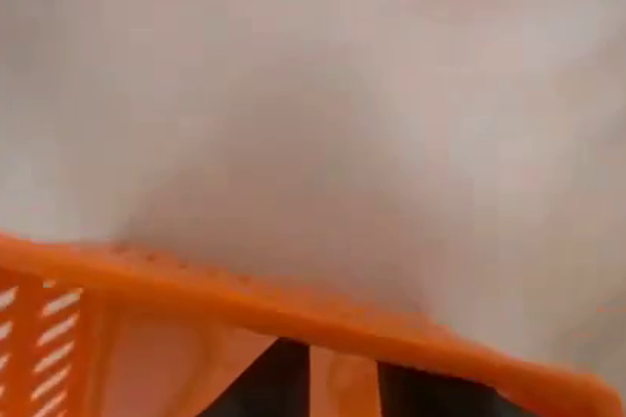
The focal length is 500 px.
The orange basket at (36, 337) relative to the end effector axis, up/down, as seen from the wrist camera?
1 mm up
how far do I still have to push forward to be even with the orange basket at (36, 337)
6 mm
What left-right shift would put the TCP in line with the orange basket at (36, 337)?
72 mm to the left
